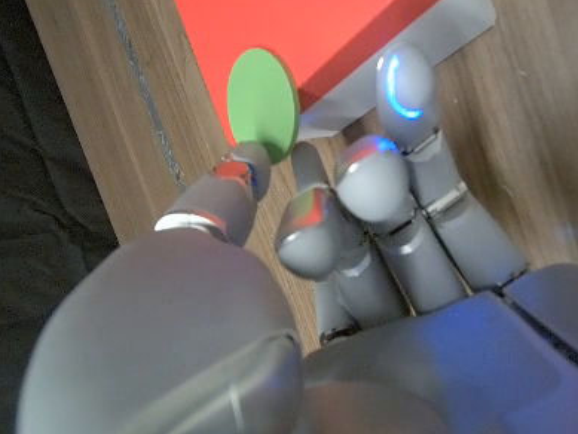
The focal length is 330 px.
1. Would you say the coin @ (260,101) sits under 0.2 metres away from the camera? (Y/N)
Y.
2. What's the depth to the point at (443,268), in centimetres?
Around 8.7 centimetres.
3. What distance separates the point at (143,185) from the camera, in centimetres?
Around 47.3 centimetres.
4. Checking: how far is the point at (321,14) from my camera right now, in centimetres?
Around 12.4 centimetres.
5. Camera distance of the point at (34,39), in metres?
Around 0.615 metres.
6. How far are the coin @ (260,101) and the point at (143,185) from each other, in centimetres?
Around 37.0 centimetres.
